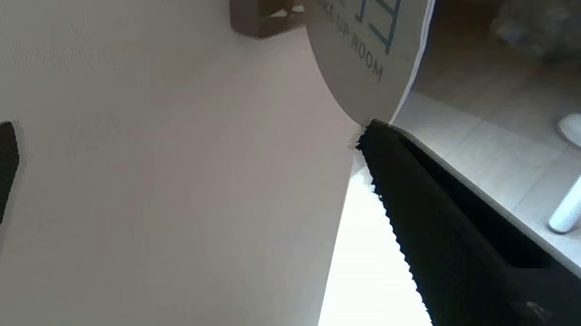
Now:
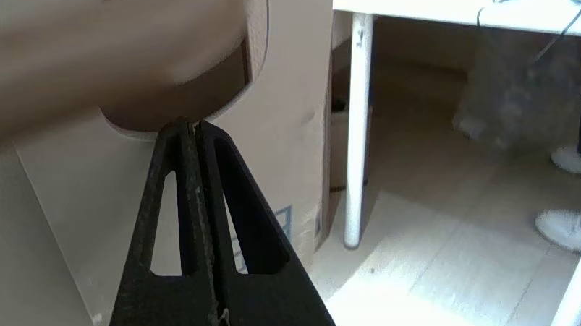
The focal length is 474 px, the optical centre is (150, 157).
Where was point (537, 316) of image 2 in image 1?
[542, 207]
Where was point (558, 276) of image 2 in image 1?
[569, 173]
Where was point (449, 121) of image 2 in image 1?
[486, 26]
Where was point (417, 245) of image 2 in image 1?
[436, 140]
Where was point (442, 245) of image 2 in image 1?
[461, 141]
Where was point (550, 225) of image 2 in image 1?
[573, 126]
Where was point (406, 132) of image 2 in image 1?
[440, 35]
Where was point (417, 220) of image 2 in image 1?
[440, 118]
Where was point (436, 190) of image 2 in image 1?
[462, 91]
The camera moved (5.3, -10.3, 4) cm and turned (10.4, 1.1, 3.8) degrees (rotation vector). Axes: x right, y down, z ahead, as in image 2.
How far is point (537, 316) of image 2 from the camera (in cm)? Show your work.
In image 1: (542, 207)
Lens distortion: too large to triangulate
Estimated depth: about 107.5 cm
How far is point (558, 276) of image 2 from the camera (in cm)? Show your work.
In image 1: (569, 173)
Lens distortion: too large to triangulate
Estimated depth: about 114.5 cm
